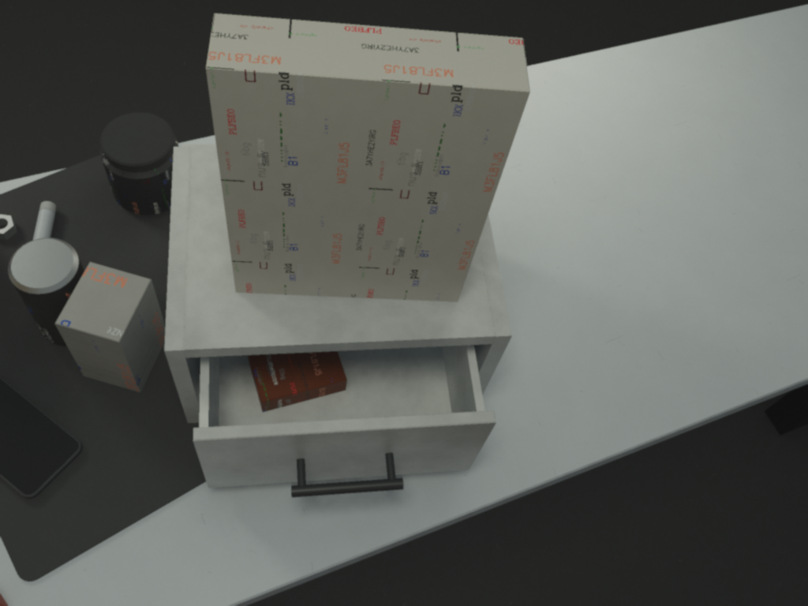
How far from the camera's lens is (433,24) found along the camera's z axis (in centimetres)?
227.1

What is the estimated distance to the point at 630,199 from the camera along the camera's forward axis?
1.08 meters

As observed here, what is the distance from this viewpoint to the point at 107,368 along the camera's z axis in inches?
32.25

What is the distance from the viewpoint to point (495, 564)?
1528 mm

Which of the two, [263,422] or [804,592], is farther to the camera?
[804,592]

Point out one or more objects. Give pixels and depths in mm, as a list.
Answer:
- can [46, 281]: 774 mm

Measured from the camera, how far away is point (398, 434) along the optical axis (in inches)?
28.33

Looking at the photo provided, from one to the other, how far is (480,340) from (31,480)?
0.47 meters

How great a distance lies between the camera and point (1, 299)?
0.89 m

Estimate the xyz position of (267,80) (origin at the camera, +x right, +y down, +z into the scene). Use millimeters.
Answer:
(-87, -142, 507)

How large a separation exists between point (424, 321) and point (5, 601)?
47.0 cm

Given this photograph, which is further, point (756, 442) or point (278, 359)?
point (756, 442)

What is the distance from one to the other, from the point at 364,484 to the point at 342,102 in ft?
1.22

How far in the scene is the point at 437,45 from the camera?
0.53m

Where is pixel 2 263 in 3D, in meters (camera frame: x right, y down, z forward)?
(-0.463, -0.046, 0.916)

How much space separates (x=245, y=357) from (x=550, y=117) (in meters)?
0.57

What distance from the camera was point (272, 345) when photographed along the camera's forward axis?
71.3 cm
